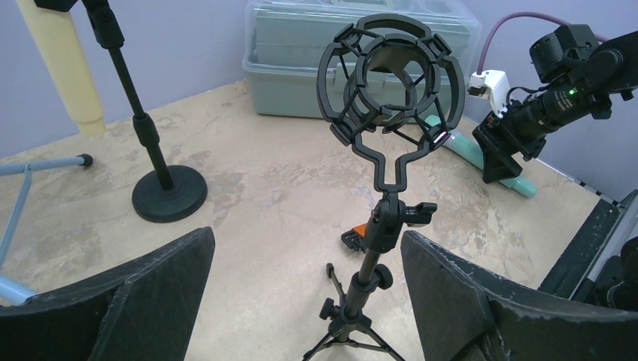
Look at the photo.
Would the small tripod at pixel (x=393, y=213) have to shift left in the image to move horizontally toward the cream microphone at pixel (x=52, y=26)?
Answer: yes
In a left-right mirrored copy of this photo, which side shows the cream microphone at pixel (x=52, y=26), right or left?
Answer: right
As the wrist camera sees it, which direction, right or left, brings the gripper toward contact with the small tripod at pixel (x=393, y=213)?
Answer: right
